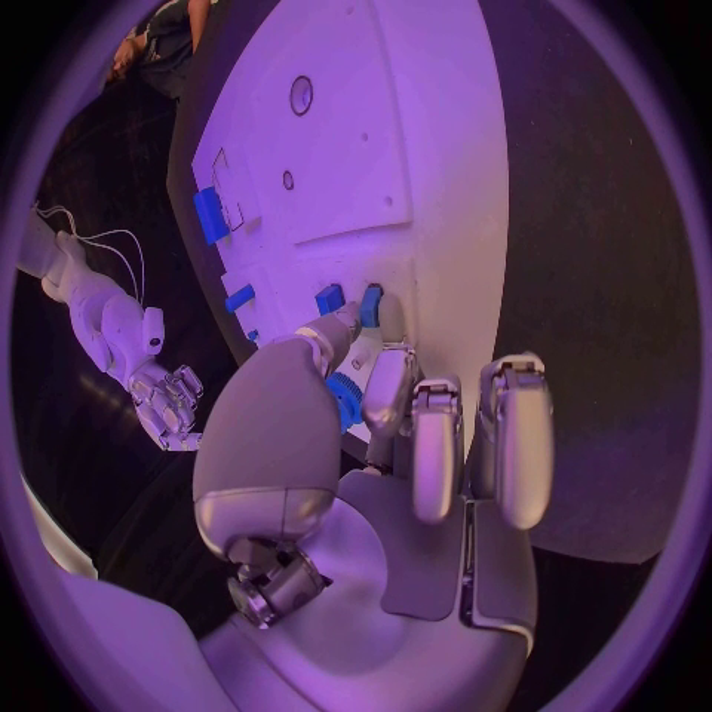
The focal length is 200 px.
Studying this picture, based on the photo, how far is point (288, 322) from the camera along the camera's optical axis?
245 millimetres

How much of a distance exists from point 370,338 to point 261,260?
0.497 feet

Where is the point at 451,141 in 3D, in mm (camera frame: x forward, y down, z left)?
(78, -93, -49)

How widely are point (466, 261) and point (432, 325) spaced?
0.047 meters

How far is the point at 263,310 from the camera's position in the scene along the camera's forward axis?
264 mm

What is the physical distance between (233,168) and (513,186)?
23.1 centimetres

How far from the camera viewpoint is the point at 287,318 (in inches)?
9.47

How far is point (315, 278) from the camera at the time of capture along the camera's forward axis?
17.9 centimetres

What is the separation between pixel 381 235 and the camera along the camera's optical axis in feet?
0.414

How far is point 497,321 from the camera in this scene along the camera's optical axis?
4.57 inches

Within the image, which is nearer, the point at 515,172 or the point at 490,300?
the point at 515,172

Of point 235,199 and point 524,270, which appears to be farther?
point 235,199

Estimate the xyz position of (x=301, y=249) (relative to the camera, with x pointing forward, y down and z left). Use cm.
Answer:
(17.0, -7.8, 5.3)

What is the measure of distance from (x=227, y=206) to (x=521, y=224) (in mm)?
268

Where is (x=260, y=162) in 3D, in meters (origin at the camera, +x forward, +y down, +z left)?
(0.140, -0.144, 0.092)

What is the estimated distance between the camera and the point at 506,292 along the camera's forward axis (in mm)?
107

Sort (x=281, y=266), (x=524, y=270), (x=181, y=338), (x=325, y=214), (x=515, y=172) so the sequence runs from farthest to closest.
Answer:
1. (x=181, y=338)
2. (x=281, y=266)
3. (x=325, y=214)
4. (x=524, y=270)
5. (x=515, y=172)

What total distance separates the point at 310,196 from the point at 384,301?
87 millimetres

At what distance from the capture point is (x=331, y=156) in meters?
0.110

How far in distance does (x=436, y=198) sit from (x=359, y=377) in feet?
0.476

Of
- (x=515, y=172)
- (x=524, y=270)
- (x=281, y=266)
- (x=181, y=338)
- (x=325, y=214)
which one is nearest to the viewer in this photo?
(x=515, y=172)

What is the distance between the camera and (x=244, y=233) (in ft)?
0.675

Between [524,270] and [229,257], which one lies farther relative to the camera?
[229,257]
